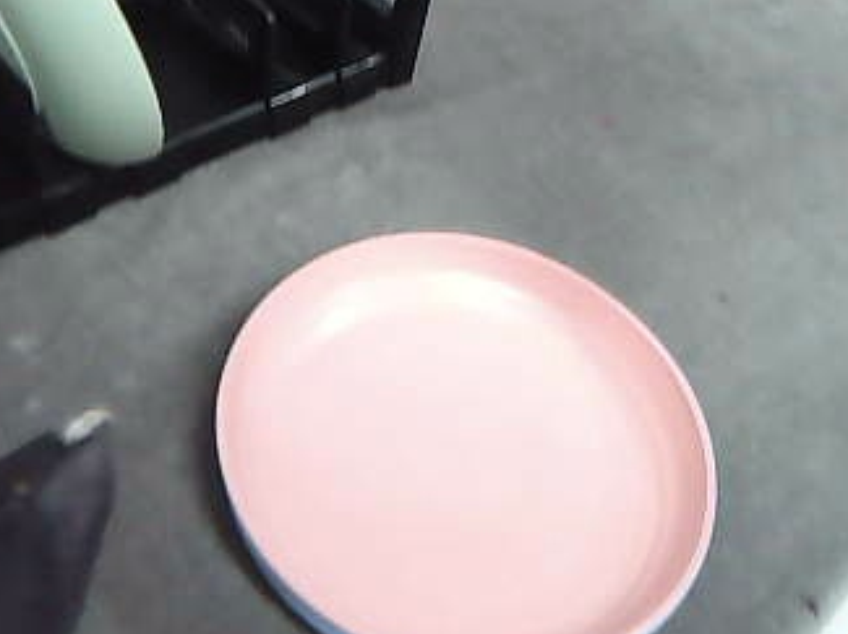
axial distance tip to the pink plate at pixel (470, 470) (centimetres): 30.6
the pink plate left/right of gripper: left
